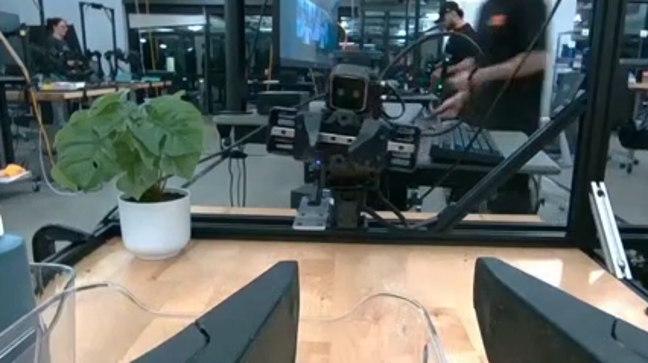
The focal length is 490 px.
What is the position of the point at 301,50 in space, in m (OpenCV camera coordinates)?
(-0.053, -0.317, 1.199)

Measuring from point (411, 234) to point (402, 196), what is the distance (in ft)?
1.04

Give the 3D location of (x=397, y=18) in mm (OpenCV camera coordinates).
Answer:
(729, -1602, 4844)

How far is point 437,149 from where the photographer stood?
1075mm

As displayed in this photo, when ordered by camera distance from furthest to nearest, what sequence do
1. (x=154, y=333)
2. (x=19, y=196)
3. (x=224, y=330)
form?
(x=19, y=196)
(x=154, y=333)
(x=224, y=330)

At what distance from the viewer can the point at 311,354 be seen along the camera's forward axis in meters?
0.46

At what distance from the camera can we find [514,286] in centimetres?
8.7

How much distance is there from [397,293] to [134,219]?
0.36 metres

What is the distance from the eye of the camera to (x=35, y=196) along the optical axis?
388.9 cm

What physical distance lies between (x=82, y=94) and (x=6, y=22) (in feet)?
2.95

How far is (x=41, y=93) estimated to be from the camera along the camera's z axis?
3.94 metres

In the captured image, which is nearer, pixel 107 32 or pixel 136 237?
pixel 136 237

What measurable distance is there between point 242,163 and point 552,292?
1.24 meters

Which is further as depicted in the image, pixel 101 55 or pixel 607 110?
pixel 101 55

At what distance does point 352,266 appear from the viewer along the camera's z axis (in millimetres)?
669

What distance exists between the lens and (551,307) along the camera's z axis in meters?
0.08

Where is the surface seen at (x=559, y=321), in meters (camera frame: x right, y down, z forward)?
(0.035, 0.021, 0.072)

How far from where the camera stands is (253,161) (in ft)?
4.41

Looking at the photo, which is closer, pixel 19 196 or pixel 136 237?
pixel 136 237

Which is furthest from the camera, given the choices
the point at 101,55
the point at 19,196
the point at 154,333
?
the point at 101,55

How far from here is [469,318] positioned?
0.53 metres

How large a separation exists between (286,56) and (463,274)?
0.66 m

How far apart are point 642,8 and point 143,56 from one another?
516.8 centimetres
